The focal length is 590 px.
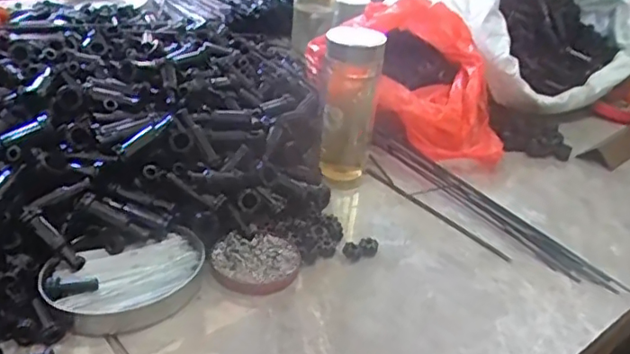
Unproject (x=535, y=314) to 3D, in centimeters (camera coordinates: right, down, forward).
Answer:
(19.9, 12.4, 53.6)

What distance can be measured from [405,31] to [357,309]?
22.33 inches

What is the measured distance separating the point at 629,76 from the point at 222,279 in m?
0.729

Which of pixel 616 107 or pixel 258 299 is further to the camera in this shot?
pixel 616 107

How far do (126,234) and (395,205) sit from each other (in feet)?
0.966

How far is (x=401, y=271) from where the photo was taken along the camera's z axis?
1.873 ft

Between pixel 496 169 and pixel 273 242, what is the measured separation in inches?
13.68

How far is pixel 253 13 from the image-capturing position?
43.64 inches

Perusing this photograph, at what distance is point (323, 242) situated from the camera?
0.582 metres

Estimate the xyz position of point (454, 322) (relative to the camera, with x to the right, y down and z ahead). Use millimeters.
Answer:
(121, 126, 514)

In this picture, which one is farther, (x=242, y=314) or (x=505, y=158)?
(x=505, y=158)

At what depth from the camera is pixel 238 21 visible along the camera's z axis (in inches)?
41.18

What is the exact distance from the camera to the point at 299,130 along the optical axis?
69.2 cm

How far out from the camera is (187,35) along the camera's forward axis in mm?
859

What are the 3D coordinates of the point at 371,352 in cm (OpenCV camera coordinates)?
(4.5, 14.1, 47.7)

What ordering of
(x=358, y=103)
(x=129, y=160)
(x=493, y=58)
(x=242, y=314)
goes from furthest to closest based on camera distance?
(x=493, y=58), (x=358, y=103), (x=129, y=160), (x=242, y=314)

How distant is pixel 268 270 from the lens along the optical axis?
53.7 centimetres

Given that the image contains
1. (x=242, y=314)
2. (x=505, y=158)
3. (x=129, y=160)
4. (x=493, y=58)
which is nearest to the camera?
(x=242, y=314)

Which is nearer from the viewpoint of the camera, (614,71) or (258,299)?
(258,299)

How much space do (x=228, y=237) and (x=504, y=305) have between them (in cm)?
26.4

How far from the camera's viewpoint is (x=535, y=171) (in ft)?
2.648

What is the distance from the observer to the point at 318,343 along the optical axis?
481 millimetres

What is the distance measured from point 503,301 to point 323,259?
0.171 meters
